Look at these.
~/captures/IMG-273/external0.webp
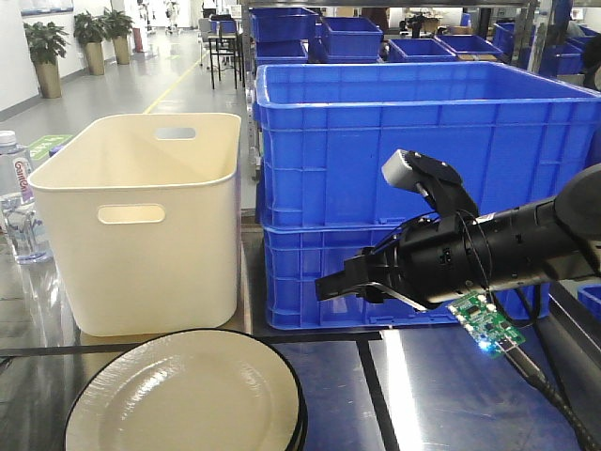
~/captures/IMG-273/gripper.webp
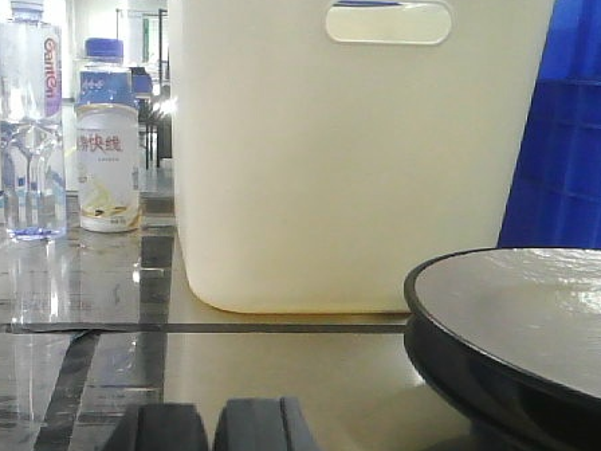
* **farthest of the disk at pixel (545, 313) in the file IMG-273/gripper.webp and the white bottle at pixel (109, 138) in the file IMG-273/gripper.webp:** the white bottle
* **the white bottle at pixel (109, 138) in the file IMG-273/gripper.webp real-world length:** 16.0 cm
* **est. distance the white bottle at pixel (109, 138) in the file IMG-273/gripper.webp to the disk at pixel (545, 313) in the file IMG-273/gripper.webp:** 44.6 cm
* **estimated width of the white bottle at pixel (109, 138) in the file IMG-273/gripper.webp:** 6.0 cm
